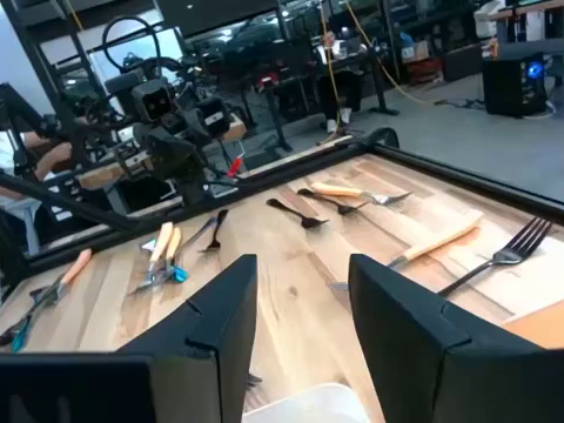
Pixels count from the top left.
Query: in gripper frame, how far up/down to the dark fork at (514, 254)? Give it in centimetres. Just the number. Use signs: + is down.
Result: 10.2
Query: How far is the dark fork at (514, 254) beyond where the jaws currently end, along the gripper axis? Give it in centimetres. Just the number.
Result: 20.9
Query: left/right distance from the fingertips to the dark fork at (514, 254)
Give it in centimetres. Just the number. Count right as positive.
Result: 20.2
